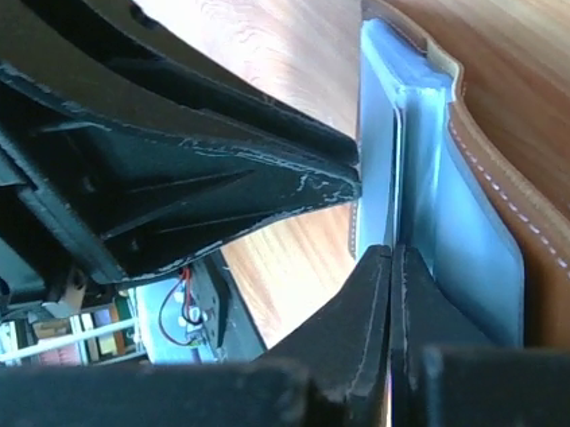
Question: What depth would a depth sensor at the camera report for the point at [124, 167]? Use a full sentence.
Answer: The z-distance from the camera to the point at [124, 167] is 17.3 centimetres.

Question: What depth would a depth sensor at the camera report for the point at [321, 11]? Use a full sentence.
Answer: The z-distance from the camera to the point at [321, 11] is 22.7 centimetres.

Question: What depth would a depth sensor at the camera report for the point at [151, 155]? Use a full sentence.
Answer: The z-distance from the camera to the point at [151, 155] is 17.0 centimetres.

